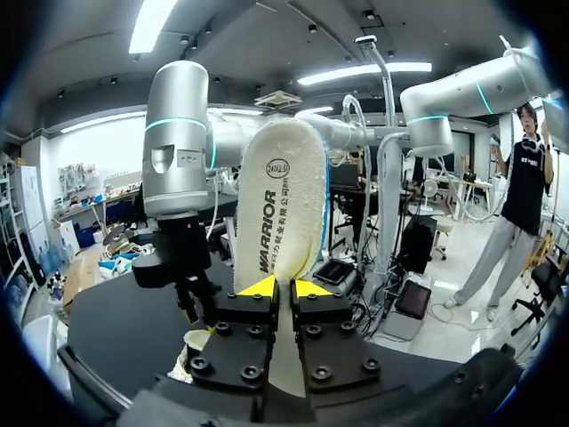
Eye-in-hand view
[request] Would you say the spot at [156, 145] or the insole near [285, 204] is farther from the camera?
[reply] the spot at [156, 145]
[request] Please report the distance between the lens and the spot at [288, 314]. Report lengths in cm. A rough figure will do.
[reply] 10 centimetres
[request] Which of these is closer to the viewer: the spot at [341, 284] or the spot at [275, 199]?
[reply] the spot at [275, 199]
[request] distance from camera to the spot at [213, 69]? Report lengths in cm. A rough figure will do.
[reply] 329 centimetres
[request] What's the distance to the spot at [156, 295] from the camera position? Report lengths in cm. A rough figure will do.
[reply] 43 centimetres
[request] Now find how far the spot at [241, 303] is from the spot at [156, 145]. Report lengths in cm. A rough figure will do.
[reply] 21 centimetres
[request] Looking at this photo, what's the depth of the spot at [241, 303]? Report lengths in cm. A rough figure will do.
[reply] 8 centimetres
